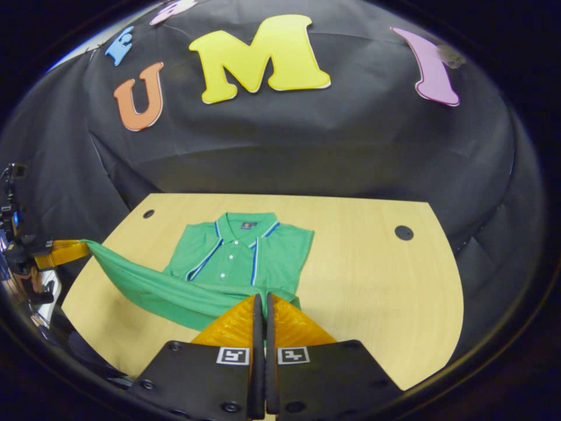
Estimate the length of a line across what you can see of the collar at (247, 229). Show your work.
True span: about 15.5 cm
Endpoints: (215, 229), (273, 230)
Span in pixels = sqrt((273 - 215)^2 + (230 - 229)^2) = 58 px
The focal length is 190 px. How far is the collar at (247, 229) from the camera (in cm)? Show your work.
Distance = focal length * true span / span in pixels = 190 * 15.5 / 58 = 50.8 cm
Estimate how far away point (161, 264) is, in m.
0.420
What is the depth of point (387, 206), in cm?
46.8
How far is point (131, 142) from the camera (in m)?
0.556
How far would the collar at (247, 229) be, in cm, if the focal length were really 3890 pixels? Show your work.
Distance = focal length * true span / span in pixels = 3890 * 15.5 / 58 = 1039.6 cm
